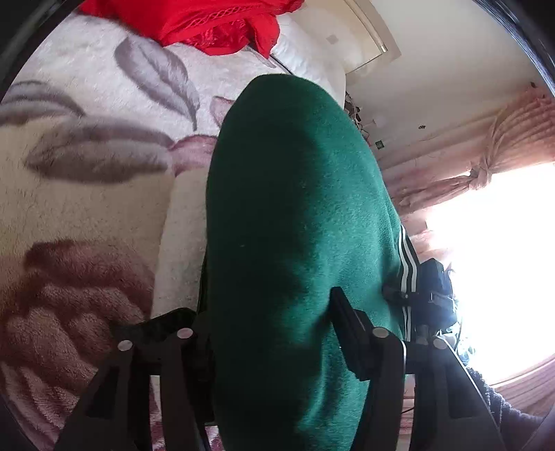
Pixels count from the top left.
Which of these two is further from the camera: the spot at pixel (149, 234), the spot at pixel (371, 333)?
Answer:
spot at pixel (149, 234)
Does the spot at pixel (361, 271) lie beyond 0.1 meters of the camera?
Answer:
Yep
Which is farther out, the spot at pixel (451, 233) or the spot at pixel (427, 146)?
Answer:
spot at pixel (427, 146)
closest to cam between the spot at pixel (166, 63) and the spot at pixel (448, 227)?
Answer:
spot at pixel (166, 63)
Determine the distance from the spot at pixel (166, 63) to the spot at pixel (149, 234). I need it in meters. Just the number.
Answer:
0.309
What's the 3D distance the spot at pixel (371, 333) to the spot at pixel (448, 227)? I need it in meters. Just the number.
Answer:
1.171
